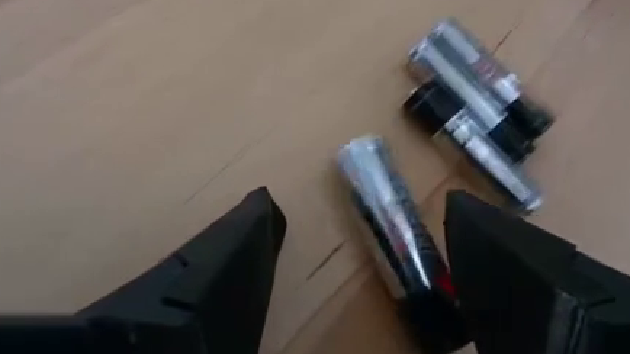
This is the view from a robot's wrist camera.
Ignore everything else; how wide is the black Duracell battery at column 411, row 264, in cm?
1.2 cm

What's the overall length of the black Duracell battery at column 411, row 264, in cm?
4.8 cm

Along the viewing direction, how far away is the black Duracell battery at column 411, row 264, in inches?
3.7 in

